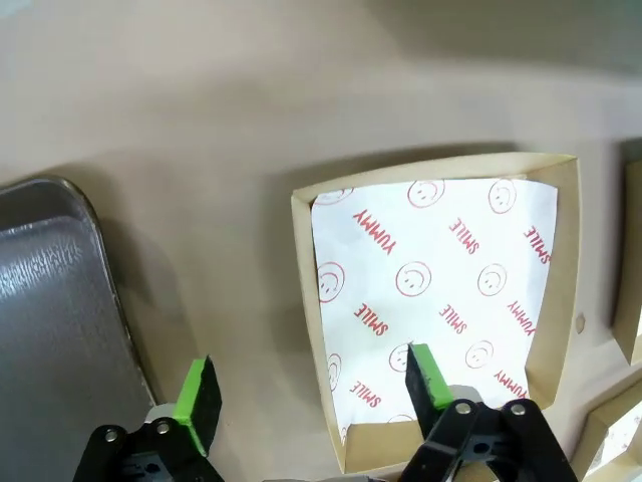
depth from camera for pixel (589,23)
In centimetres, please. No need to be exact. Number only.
15
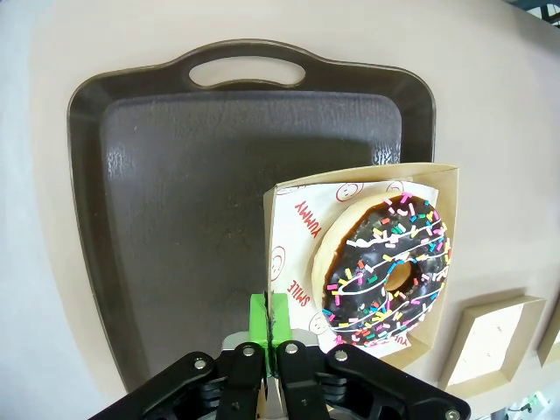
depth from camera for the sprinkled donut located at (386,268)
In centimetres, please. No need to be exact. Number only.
15
